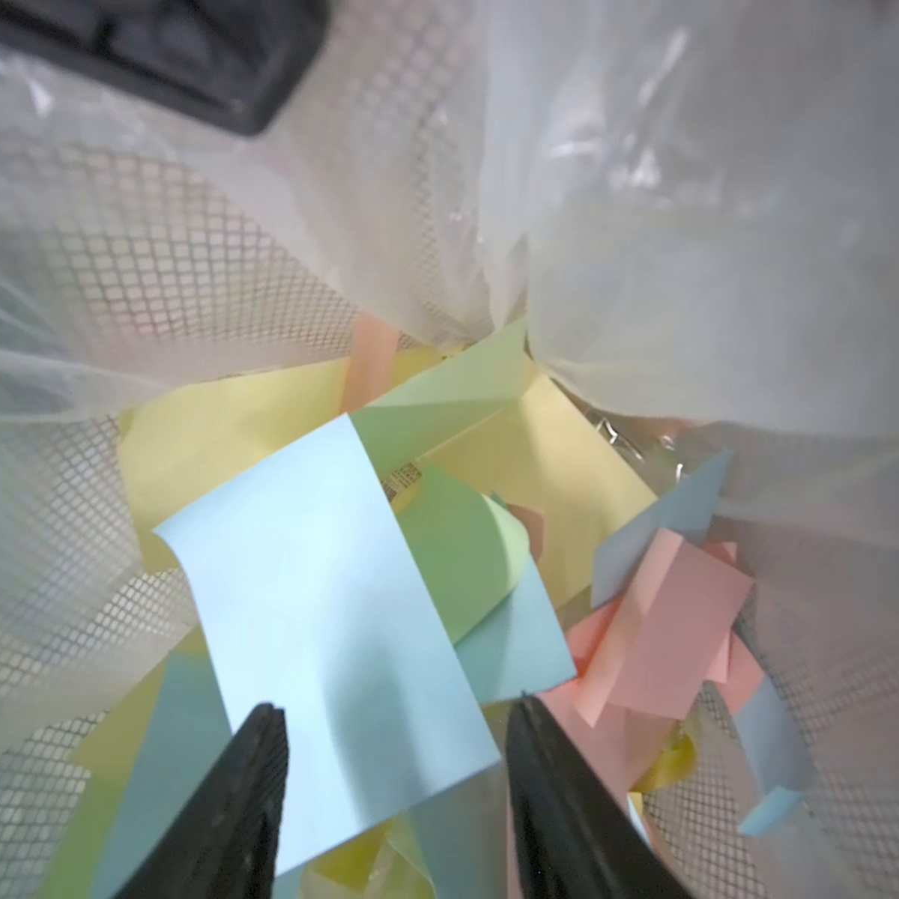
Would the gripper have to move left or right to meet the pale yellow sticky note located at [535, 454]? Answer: right
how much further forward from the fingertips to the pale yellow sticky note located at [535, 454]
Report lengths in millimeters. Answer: 77
